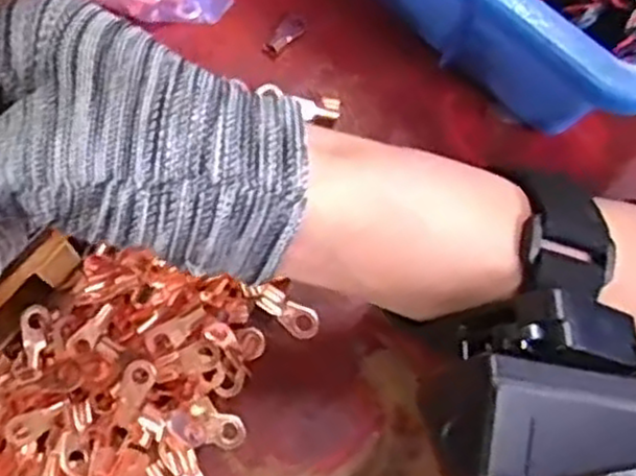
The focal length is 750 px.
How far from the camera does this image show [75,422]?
0.27 m

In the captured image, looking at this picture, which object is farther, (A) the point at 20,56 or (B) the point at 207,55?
(B) the point at 207,55

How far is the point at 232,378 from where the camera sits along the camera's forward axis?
0.29 metres

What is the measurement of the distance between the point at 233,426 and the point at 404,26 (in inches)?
7.32

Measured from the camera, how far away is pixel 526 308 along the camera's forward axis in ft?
0.69

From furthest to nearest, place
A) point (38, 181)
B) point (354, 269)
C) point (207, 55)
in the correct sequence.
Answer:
point (207, 55), point (354, 269), point (38, 181)

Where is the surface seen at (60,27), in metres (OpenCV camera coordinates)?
(-0.065, -0.053, 0.178)

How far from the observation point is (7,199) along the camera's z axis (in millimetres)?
170

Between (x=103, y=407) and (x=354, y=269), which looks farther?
(x=103, y=407)

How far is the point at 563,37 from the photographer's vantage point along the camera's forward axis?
0.853ft

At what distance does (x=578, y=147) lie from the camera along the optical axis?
1.097ft

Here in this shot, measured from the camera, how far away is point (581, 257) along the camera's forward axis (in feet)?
0.74

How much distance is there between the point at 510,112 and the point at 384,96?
2.06 inches

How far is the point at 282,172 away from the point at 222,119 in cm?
2.0

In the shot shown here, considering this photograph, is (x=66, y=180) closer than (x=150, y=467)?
Yes

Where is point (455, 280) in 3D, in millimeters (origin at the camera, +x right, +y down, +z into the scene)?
(37, 11, 222)

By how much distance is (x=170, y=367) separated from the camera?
0.924ft

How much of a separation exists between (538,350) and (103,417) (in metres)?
0.15

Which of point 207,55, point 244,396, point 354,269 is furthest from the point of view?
point 207,55

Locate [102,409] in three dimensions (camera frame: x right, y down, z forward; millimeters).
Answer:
(-79, 62, 275)

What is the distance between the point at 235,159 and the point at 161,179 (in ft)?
0.06

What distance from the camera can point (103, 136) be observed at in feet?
0.56
